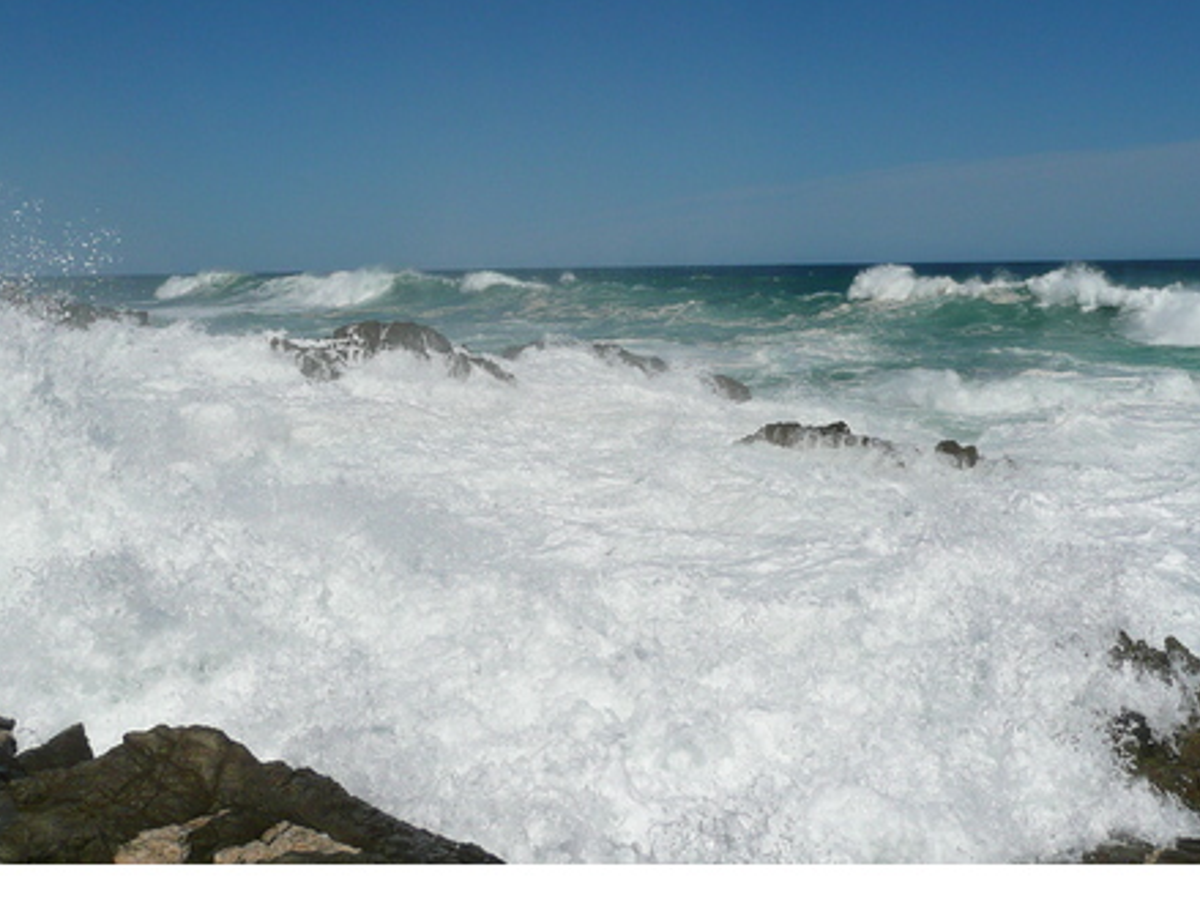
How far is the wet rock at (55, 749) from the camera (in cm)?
320.9
